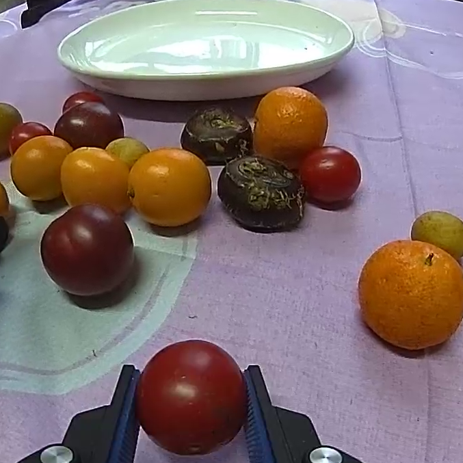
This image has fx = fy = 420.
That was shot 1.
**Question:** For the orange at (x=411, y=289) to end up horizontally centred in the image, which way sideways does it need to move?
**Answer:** Left

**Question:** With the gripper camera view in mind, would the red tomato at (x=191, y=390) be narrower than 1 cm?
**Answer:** No

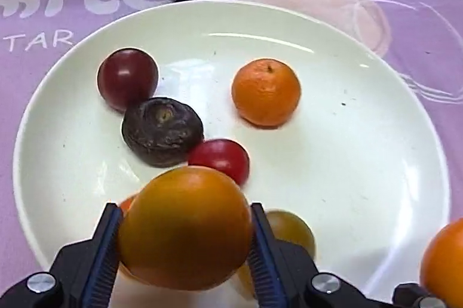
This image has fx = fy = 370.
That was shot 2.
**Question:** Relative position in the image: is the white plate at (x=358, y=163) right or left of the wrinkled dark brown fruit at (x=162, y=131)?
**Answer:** Right

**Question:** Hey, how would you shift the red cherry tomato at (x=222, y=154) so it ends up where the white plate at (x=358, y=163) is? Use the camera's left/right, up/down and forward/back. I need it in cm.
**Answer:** 9.4 cm to the right / 0.9 cm down / 2.9 cm forward

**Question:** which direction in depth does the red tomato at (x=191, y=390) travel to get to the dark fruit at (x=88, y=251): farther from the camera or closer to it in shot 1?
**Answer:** Farther

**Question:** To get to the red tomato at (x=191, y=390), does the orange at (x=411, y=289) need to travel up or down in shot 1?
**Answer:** Down

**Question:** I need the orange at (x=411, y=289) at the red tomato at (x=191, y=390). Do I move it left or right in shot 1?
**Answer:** Left

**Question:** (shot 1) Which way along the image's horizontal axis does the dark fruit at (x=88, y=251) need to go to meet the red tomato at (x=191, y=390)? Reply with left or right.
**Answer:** Right

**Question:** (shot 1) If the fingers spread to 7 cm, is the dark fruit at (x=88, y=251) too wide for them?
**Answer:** No

